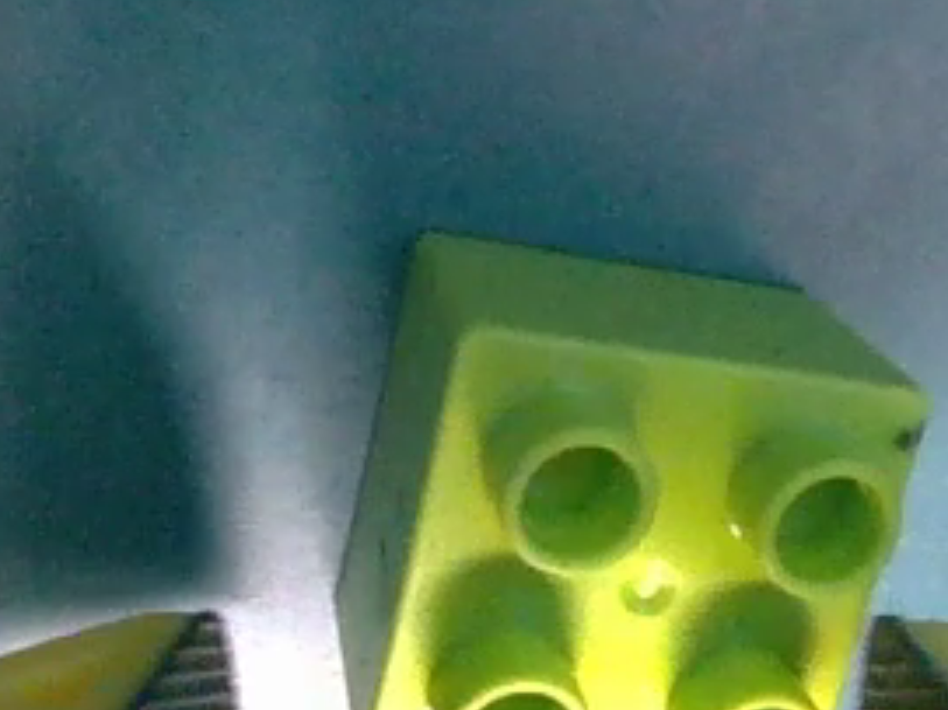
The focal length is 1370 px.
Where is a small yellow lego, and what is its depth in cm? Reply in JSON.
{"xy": [624, 529], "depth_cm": 8.1}
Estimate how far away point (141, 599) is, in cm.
10.0
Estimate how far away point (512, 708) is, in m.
0.09
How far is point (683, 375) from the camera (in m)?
0.08
